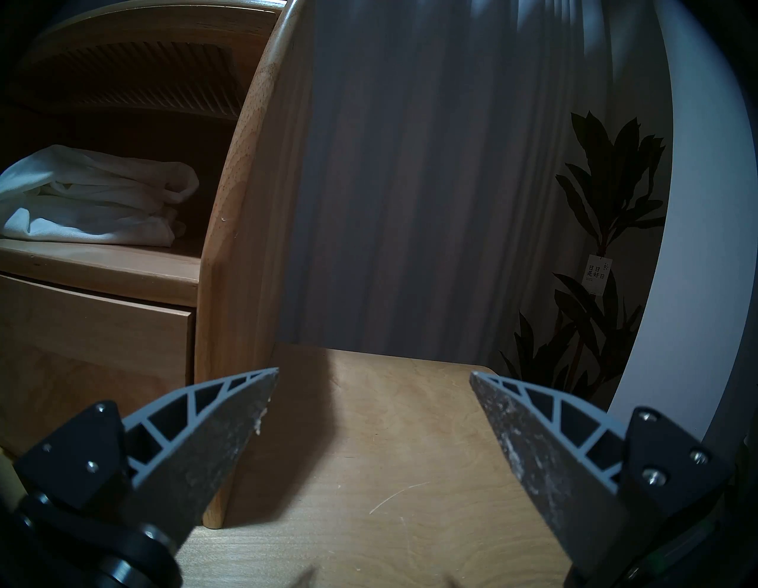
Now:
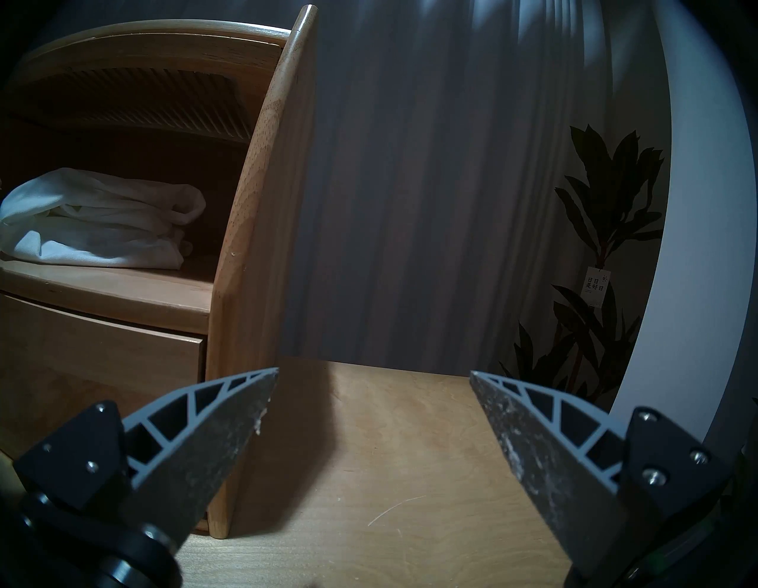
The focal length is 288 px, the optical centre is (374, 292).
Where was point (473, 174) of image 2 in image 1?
[473, 161]
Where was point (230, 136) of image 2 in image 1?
[224, 114]
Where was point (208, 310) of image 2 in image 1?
[196, 280]
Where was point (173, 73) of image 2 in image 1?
[167, 46]
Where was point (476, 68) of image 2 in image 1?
[475, 54]
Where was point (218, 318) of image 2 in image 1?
[207, 287]
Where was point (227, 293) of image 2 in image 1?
[217, 261]
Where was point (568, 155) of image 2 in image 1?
[569, 142]
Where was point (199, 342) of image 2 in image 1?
[188, 315]
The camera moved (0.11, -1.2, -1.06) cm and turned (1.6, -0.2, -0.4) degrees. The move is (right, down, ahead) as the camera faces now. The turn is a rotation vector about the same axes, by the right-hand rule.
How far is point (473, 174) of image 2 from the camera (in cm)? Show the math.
Match in image 1: (473, 161)
Lens distortion: small
With the camera's turn undone = (473, 161) rotated by (-1.6, 0.2, 0.4) degrees = (474, 171)
Parallax in y = 171 - 174 = -3 px, too small to triangulate
Estimated depth: about 103.8 cm
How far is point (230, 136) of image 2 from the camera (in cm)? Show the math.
Match in image 1: (224, 114)
Lens distortion: too large to triangulate
Estimated depth: about 31.8 cm
